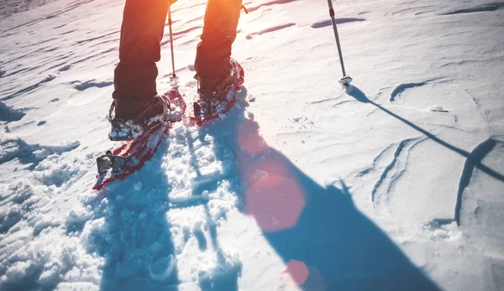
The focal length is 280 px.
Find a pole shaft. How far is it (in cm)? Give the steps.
Location: (171, 41)
Opposite edges: (170, 5), (174, 77)
Size in pixels = √((174 − 170)² + (77 − 5)²) = 72 px
Physical size ≈ 46.1 cm
Depth = focal length × physical size / size in pixels = 280 × 46.1 / 72 = 179.3 cm
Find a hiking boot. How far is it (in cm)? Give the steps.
Location: (135, 116)
Opposite edges: (110, 128), (169, 101)
Size in pixels = √((169 − 110)² + (128 − 101)²) = 65 px
Physical size ≈ 27.0 cm
Depth = focal length × physical size / size in pixels = 280 × 27.0 / 65 = 116.3 cm
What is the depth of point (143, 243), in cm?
84.8
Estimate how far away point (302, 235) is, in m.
0.80
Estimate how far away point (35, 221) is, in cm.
95.8
